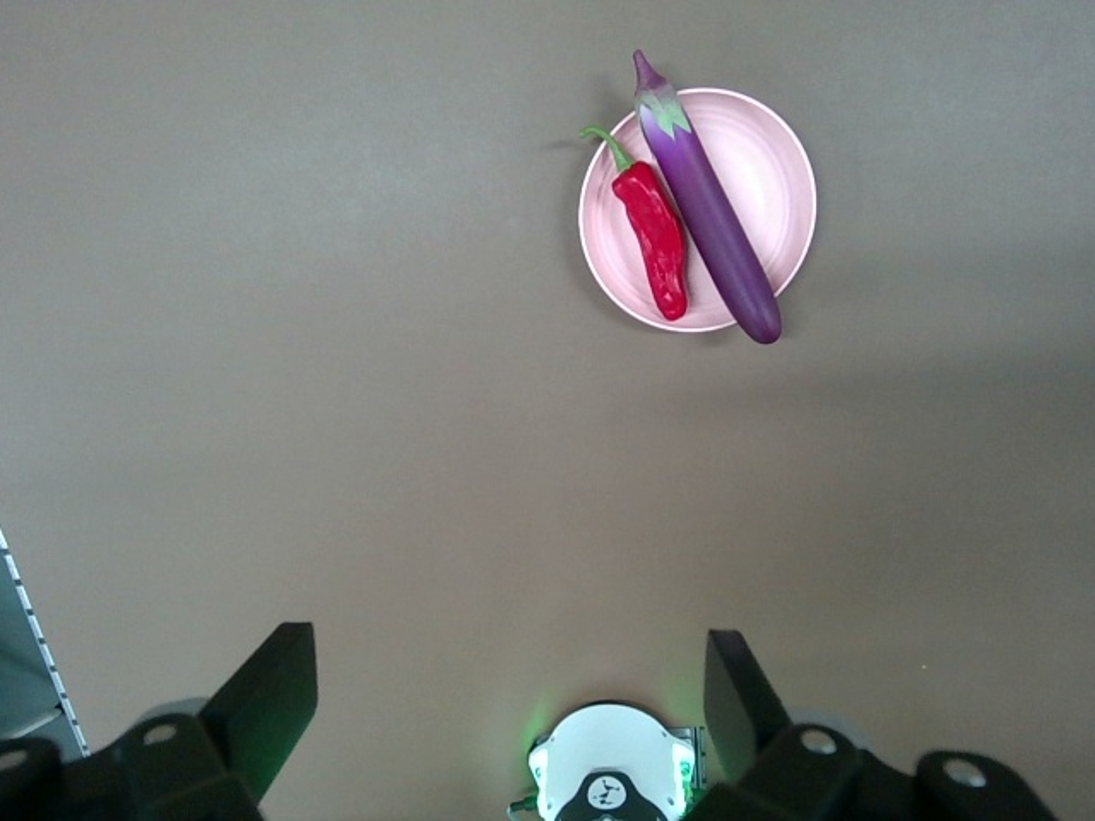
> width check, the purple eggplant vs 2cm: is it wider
Yes.
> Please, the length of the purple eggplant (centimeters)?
24.4
